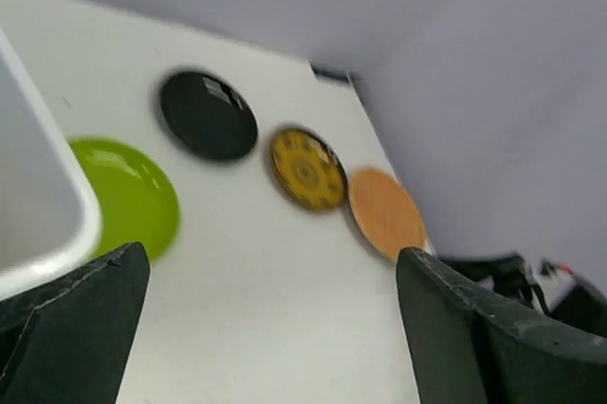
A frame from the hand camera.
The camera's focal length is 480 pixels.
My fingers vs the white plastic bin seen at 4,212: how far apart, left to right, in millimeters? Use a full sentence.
Measured left/right from the fingertips, the white plastic bin seen at 4,212 sits 217 mm to the left.

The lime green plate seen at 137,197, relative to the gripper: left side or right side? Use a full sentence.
The side of the gripper that the lime green plate seen at 137,197 is on is the left.

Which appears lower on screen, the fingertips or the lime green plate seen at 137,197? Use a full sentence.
The fingertips are lower in the picture.

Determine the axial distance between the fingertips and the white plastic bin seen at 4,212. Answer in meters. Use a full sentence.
The along-axis distance from the fingertips to the white plastic bin seen at 4,212 works out to 0.146 m.

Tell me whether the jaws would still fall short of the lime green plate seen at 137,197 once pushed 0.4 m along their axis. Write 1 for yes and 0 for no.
0

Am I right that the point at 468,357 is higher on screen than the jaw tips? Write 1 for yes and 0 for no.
0.

